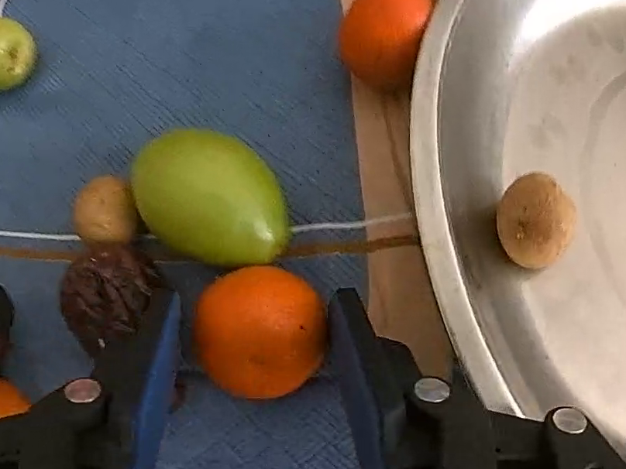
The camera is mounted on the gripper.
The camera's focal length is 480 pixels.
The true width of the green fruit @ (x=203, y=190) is 0.04 meters.
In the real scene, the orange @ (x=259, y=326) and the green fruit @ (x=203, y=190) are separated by 0.04 meters, point to point.
